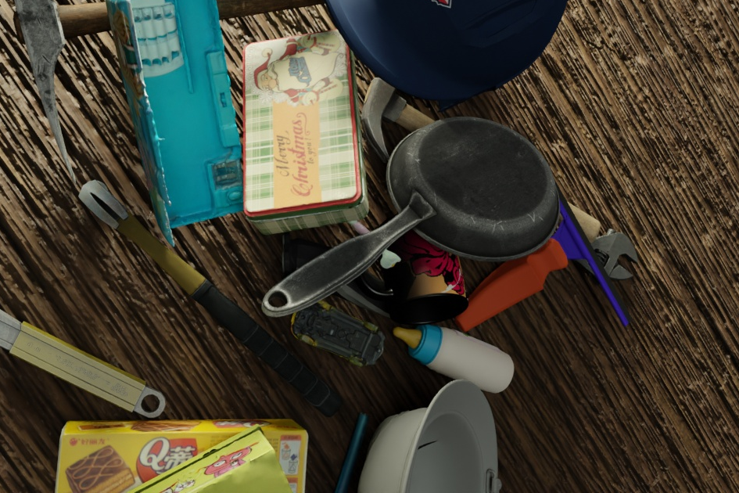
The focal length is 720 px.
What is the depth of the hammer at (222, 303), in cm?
69.9
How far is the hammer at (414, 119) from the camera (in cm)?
84.1
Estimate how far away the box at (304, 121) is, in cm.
70.6
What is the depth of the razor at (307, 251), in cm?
76.5
